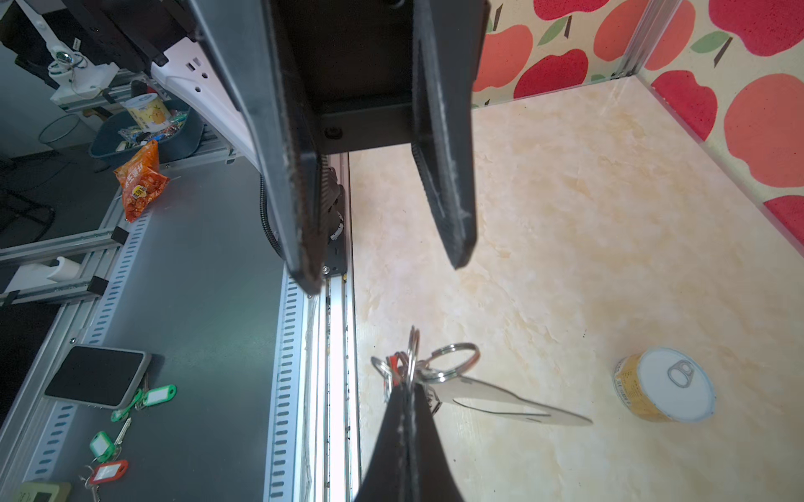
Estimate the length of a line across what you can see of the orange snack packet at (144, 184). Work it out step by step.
True size ≈ 9.8 cm
Edge pixels: (126, 163), (156, 198)
Size in the image = √((156 − 126)² + (198 − 163)²) = 46 px
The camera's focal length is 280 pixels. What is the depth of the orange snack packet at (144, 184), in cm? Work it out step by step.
Depth = focal length × true size / size in the image = 280 × 9.8 / 46 = 59.7 cm
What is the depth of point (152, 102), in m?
0.69
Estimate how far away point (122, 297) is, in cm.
54.9
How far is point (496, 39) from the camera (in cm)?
62.8
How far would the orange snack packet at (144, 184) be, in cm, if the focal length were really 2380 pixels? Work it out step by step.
Depth = focal length × true size / size in the image = 2380 × 9.8 / 46 = 507.0 cm
